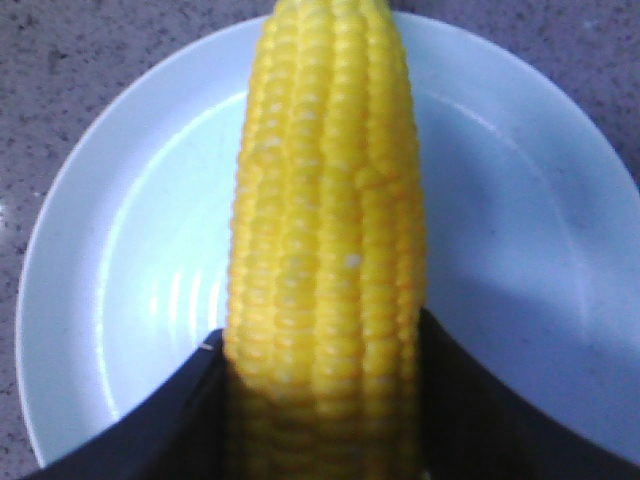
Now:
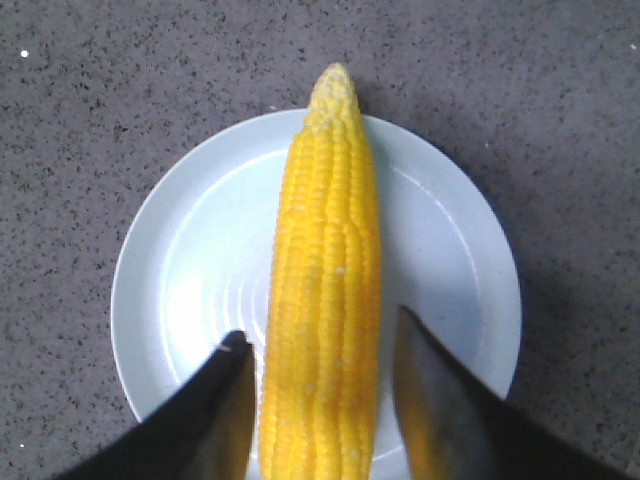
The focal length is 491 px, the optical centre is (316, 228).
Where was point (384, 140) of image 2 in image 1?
[438, 58]
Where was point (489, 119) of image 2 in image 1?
[605, 30]
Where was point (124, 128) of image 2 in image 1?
[63, 54]
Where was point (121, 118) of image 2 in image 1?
[59, 40]
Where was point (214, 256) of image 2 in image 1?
[179, 237]
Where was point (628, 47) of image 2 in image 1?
out of view
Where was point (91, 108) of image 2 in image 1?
[20, 27]
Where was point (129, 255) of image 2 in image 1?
[50, 233]
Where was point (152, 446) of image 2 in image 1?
on the gripper
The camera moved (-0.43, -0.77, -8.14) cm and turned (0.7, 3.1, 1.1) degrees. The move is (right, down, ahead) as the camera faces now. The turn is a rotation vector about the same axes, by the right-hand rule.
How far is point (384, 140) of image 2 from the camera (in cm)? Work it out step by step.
Match in image 1: (438, 58)
Lens distortion: small
With the camera's turn undone = (438, 58) rotated by (-0.7, -3.1, -1.1) degrees = (407, 65)
Parallax in y = 65 - 140 = -75 px
Pixels from centre = 65 - 228 = -163 px
Depth = (focal length * move down - pixels from centre * move ahead) / parallax = (491 * (-0.77) - (-163) * (-8.14)) / (-75) = (-378.07 - 1326.82) / (-75) = -1704.89 / (-75) = 22.7 cm
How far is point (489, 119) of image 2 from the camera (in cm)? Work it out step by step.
Match in image 1: (605, 30)
Lens distortion: small
With the camera's turn undone = (605, 30) rotated by (-0.7, -3.1, -1.1) degrees = (565, 38)
Parallax in y = 38 - 119 = -81 px
Pixels from centre = 38 - 228 = -190 px
Depth = (focal length * move down - pixels from centre * move ahead) / parallax = (491 * (-0.77) - (-190) * (-8.14)) / (-81) = (-378.07 - 1546.6) / (-81) = -1924.67 / (-81) = 23.8 cm
